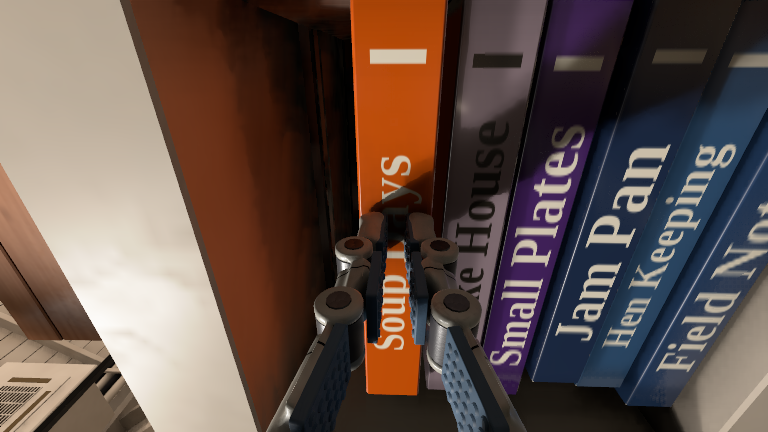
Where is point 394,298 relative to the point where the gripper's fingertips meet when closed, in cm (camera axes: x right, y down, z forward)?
(0.0, 3.1, 3.5)

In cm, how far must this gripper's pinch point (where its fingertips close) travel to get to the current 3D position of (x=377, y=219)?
1.7

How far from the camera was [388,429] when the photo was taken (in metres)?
0.253

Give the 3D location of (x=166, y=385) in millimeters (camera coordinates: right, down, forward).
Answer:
(-140, 109, 198)

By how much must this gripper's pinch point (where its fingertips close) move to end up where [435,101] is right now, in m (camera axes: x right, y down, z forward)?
(0.016, -0.063, -0.012)

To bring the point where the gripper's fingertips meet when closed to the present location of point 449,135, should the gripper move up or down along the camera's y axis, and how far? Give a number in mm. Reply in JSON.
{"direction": "up", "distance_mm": 55}

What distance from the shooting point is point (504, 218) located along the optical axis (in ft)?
0.543

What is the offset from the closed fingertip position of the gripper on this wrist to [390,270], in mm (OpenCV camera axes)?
(-2, 13, 27)

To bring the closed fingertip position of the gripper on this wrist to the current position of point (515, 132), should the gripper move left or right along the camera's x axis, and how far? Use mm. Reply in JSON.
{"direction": "right", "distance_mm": 56}

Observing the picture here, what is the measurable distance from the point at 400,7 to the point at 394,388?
0.712ft

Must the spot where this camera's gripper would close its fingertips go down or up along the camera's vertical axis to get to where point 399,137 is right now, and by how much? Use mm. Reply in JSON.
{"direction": "up", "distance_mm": 50}

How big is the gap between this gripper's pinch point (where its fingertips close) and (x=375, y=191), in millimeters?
30

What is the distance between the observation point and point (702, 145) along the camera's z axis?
0.150 meters

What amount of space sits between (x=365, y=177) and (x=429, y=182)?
0.030 m

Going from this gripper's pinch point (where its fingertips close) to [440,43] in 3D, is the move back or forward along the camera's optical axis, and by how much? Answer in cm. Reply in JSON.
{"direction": "back", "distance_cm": 2.1}

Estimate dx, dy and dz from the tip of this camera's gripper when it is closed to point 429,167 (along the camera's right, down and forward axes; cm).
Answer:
(1.5, -3.8, 0.0)

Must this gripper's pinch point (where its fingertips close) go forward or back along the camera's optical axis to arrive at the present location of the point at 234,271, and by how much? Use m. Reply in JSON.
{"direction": "forward", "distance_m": 0.041}

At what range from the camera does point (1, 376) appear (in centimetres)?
255.6

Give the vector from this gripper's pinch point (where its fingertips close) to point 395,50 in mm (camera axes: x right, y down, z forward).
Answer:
(-1, -80, -20)
